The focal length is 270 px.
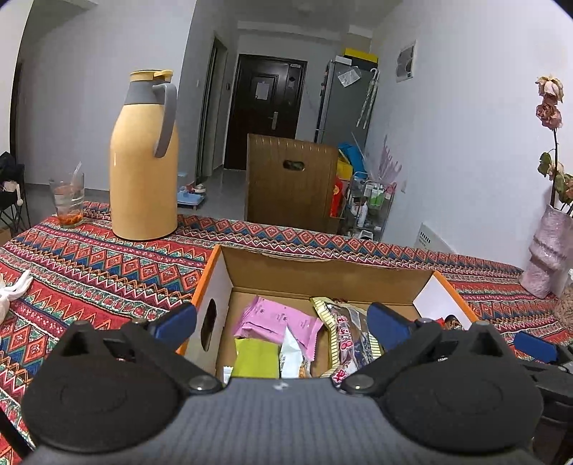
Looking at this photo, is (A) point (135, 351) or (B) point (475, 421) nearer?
(B) point (475, 421)

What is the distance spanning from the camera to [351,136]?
2.764m

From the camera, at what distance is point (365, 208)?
1988mm

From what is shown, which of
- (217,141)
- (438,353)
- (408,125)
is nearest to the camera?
(438,353)

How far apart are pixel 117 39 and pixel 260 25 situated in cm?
246.9

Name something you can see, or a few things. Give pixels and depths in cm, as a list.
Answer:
- green packet (256, 358): 22.6 cm
- open cardboard box (322, 272): 35.9 cm
- patterned tablecloth (107, 261): 36.8 cm

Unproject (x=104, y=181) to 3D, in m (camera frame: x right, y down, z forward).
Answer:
(-2.016, -0.648, 2.501)

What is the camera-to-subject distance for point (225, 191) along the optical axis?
3414 millimetres

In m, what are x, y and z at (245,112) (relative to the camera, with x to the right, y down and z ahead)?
(-0.645, -2.222, 4.289)

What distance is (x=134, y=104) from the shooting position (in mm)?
367

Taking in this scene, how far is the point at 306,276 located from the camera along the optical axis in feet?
1.186

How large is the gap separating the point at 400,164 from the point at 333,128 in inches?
45.12

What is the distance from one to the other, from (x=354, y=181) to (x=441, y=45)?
1.301m

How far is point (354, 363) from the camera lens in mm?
238

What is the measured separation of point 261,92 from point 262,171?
3.849 meters

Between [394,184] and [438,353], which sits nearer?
[438,353]

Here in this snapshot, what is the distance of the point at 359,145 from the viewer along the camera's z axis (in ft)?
9.206

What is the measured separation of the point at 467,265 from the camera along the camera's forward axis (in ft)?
1.872
